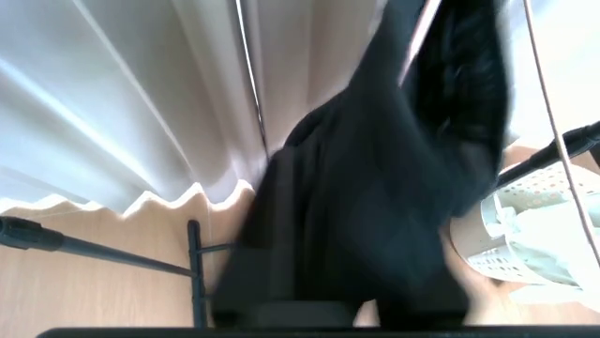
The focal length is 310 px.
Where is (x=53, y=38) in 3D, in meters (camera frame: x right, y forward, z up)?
(-0.374, 0.470, 0.200)

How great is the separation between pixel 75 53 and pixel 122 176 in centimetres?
52.1

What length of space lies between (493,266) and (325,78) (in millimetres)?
831

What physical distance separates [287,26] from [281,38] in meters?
0.03

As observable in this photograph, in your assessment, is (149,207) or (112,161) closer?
(112,161)

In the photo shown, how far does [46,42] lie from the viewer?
473 millimetres

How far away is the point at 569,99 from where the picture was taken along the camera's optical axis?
991 mm

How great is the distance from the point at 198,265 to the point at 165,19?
883mm

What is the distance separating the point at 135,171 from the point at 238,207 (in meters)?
0.43

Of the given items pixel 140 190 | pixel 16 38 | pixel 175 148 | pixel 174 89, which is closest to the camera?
pixel 16 38

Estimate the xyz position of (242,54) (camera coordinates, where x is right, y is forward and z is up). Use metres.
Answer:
(-0.099, 0.555, 0.207)

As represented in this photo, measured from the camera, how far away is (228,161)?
38.94 inches

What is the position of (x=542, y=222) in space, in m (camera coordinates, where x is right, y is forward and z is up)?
(0.849, 1.052, -0.186)

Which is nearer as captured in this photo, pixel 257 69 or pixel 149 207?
pixel 257 69

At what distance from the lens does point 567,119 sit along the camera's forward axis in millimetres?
1136

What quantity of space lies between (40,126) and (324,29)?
0.63m

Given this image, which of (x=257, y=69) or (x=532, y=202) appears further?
(x=532, y=202)

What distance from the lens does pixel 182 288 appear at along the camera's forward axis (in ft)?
3.63

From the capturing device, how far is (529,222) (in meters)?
1.09

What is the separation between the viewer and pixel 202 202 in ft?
4.07

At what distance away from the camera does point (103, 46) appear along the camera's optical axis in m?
0.49

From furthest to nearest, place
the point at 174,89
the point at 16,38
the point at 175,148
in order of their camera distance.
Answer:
the point at 175,148
the point at 174,89
the point at 16,38

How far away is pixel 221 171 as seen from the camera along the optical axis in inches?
40.17
